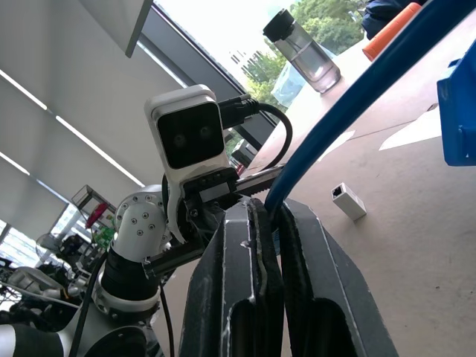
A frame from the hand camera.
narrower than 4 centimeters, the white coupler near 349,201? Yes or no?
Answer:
Yes
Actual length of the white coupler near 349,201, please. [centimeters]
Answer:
Around 4.0 centimeters long.
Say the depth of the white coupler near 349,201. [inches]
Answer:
The camera is 11.6 inches from the white coupler near 349,201.
